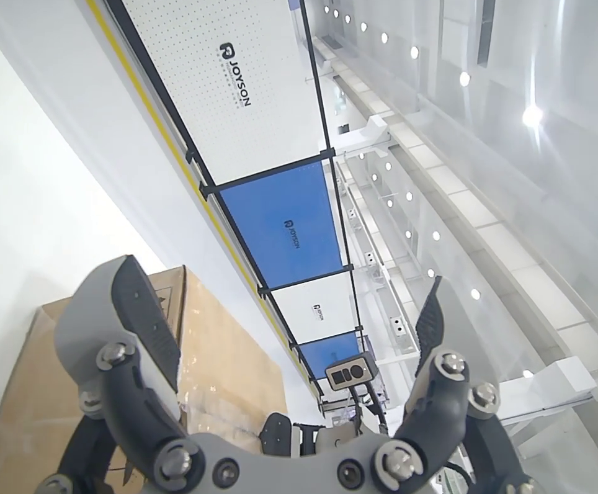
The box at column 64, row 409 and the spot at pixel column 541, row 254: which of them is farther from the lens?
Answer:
the spot at pixel column 541, row 254
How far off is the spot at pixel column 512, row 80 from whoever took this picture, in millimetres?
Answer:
about 5871 millimetres
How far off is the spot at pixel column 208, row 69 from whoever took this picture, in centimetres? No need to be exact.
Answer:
about 202 centimetres
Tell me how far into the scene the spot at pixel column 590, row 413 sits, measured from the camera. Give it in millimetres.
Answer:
about 4715 millimetres
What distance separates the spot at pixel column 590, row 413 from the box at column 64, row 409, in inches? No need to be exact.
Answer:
about 295 inches
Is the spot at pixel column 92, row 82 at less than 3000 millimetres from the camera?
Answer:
yes
